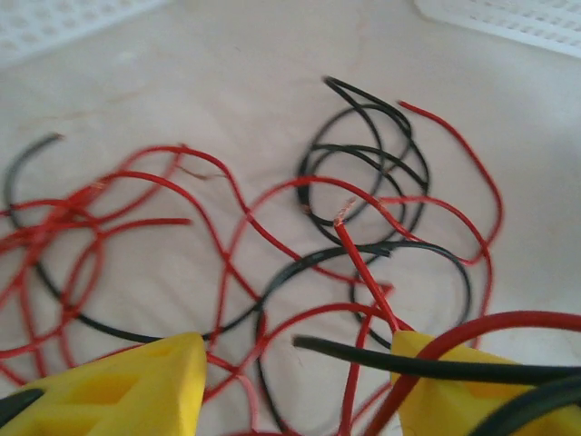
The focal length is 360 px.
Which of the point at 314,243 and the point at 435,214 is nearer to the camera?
the point at 314,243

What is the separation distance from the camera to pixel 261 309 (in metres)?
0.178

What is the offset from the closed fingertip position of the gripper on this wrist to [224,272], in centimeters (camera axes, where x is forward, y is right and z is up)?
(8.7, -3.5, 0.7)

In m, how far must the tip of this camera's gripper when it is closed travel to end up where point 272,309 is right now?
0.088

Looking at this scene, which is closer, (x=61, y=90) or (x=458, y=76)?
(x=61, y=90)

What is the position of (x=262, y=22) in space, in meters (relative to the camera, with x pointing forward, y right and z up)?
(0.239, -0.019, 0.132)

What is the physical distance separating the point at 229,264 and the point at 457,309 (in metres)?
0.130

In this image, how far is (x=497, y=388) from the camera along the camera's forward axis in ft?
0.205

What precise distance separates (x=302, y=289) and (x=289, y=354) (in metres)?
0.033

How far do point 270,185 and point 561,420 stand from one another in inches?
6.48

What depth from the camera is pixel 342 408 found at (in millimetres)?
170

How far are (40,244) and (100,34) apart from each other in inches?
5.12

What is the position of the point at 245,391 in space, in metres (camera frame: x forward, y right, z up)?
(0.166, -0.021, -0.082)

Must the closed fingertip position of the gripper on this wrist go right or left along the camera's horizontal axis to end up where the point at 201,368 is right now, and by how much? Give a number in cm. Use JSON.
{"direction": "left", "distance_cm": 2.4}

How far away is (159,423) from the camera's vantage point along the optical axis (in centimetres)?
6.5

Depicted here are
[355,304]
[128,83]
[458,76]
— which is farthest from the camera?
[458,76]

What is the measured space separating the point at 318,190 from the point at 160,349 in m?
0.142

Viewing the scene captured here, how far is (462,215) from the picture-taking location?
21.6 cm

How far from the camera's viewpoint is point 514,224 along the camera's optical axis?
226 millimetres

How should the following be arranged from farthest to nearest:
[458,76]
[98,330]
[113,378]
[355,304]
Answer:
[458,76]
[355,304]
[98,330]
[113,378]

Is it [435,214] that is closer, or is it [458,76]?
[435,214]

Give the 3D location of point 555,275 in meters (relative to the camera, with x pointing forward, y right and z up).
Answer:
(0.219, 0.164, -0.036)

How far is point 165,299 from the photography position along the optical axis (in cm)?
17.2

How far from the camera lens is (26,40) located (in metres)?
0.179

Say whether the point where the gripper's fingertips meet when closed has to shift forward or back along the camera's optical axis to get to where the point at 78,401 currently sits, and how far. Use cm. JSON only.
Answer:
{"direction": "back", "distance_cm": 3.2}

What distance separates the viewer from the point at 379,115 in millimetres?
234

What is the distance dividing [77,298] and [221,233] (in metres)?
0.073
